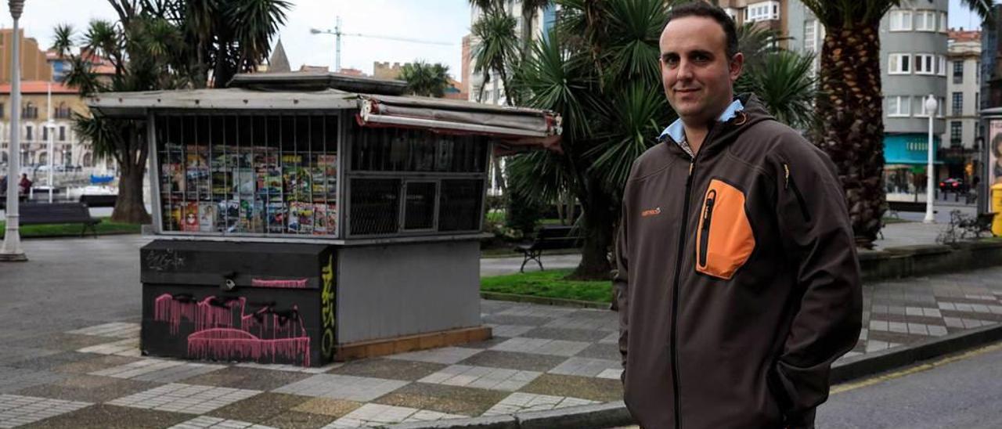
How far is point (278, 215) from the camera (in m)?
8.742
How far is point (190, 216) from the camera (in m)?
8.953
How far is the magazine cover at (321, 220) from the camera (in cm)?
859.4
